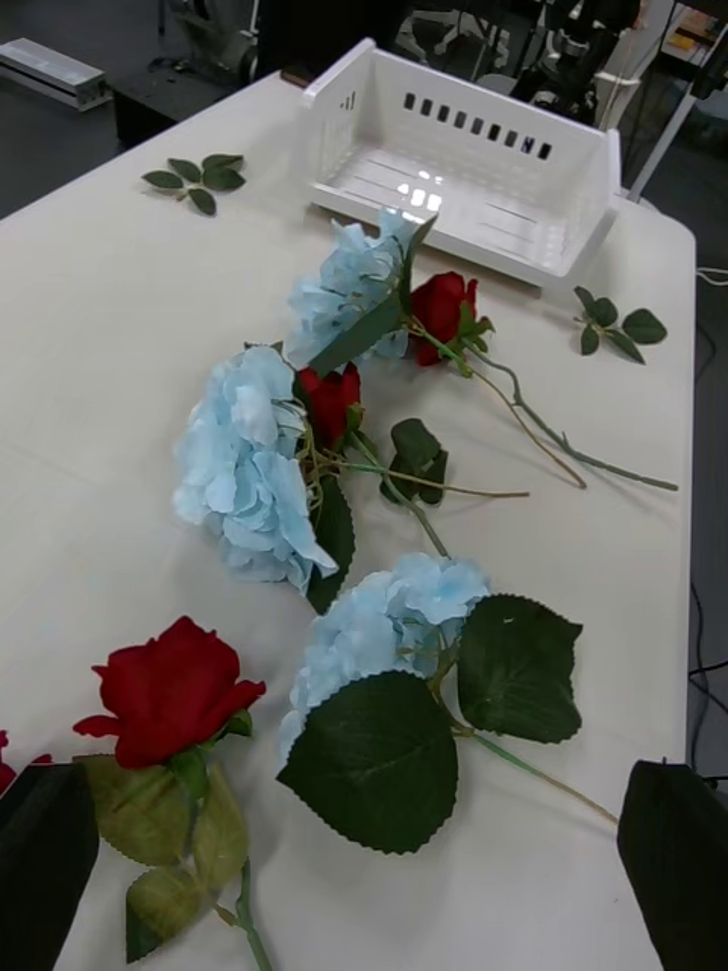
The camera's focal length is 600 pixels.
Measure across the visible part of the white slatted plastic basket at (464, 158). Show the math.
Physical size ≈ 36.5 cm
Opposite edges: (301, 109), (612, 221)
Size in the image = √((612 − 301)² + (221 − 109)²) = 331 px
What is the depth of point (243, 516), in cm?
36.8
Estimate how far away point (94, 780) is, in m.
0.318
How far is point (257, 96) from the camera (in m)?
0.903
